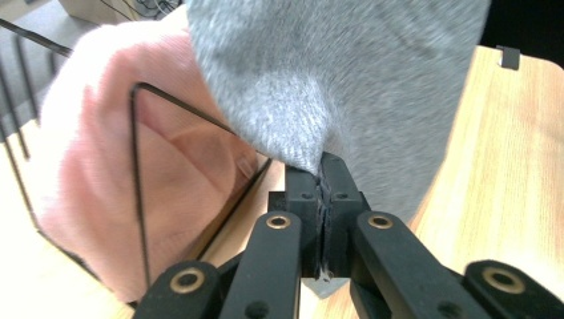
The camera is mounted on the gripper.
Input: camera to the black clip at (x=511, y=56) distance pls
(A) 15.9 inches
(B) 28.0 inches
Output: (A)
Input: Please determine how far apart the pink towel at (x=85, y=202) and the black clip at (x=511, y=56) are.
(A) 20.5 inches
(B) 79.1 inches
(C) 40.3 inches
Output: (A)
